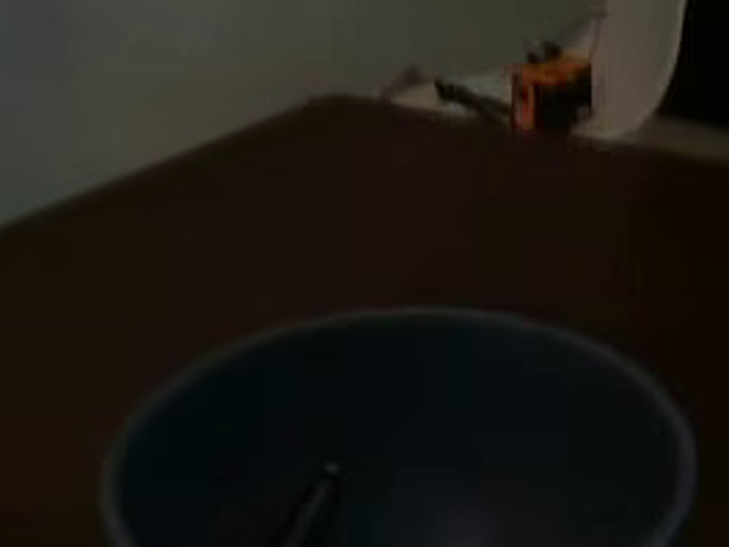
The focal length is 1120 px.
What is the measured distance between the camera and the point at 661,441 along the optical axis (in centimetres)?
20.0

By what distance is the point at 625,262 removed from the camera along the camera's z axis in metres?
0.41

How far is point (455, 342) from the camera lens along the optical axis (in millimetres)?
236

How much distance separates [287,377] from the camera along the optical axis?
0.774 feet

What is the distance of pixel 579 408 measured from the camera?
22.3cm

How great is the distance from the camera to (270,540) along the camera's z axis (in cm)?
8.9
